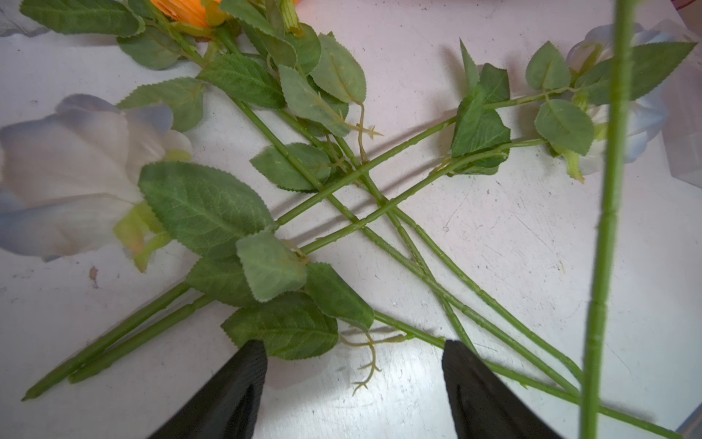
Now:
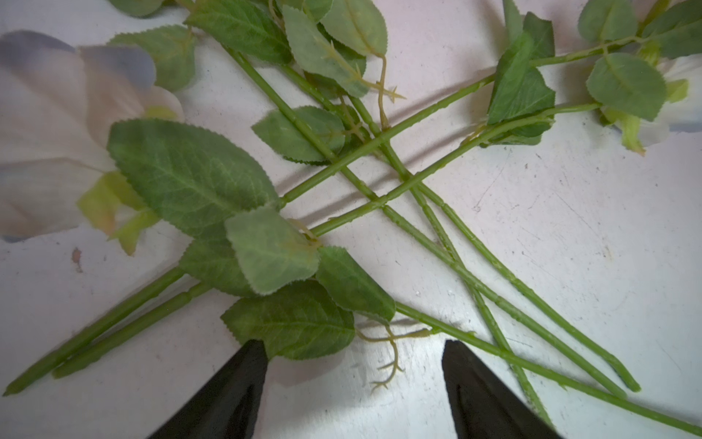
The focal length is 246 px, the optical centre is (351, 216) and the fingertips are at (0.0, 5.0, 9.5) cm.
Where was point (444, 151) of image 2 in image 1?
[416, 179]
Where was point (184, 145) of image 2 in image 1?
[199, 181]
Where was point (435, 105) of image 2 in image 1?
[407, 142]
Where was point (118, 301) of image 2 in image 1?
[129, 313]
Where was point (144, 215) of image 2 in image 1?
[161, 237]
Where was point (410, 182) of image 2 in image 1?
[386, 206]
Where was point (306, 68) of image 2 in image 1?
[298, 114]
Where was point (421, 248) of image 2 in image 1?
[397, 264]
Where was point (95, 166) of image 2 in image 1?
[127, 199]
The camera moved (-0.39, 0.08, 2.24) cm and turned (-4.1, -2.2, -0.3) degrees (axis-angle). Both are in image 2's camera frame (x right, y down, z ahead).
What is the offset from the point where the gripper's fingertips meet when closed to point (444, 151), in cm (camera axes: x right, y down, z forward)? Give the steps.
Match in image 1: (416, 179)
Lens distortion: small
With the camera's turn undone = (416, 179) rotated by (4.1, 2.2, 0.3) degrees = (427, 161)
Parallax in x = 427 - 444 = -17 px
Pixels from centre = 427 - 351 = 76 px
Depth = (focal length × move right - pixels from centre × move ahead) / parallax = (246 × (-0.39) - 76 × 2.24) / (-17) = (-95.94 - 170.24) / (-17) = -266.18 / (-17) = 15.7 cm
Right of the camera ≈ 5.9 cm
Down from the camera ≈ -3.8 cm
From the fingertips = (right, down, depth) - fingertips = (5.9, -3.8, 15.7) - (0.0, 5.0, 9.5) = (5.9, -8.8, 6.2) cm
If I closed now, would that point be between the fingertips? no
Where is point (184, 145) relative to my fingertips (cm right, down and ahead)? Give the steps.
Match in image 1: (199, 181)
Lens distortion: small
With the camera's turn undone = (199, 181) rotated by (4.1, 2.2, 0.3) degrees = (210, 163)
Parallax in x = 210 - 184 = 26 px
Pixels from centre = 210 - 351 = -141 px
Depth = (focal length × move right - pixels from centre × move ahead) / parallax = (246 × (-0.39) - (-141) × 2.24) / 26 = (-95.94 - (-315.84)) / 26 = 219.9 / 26 = 8.5 cm
Right of the camera ≈ -5.8 cm
Down from the camera ≈ -2.3 cm
From the fingertips = (right, down, depth) - fingertips = (-5.8, -2.3, 8.5) - (0.0, 5.0, 9.5) = (-5.8, -7.3, -1.0) cm
If I closed now, would that point be between the fingertips? no
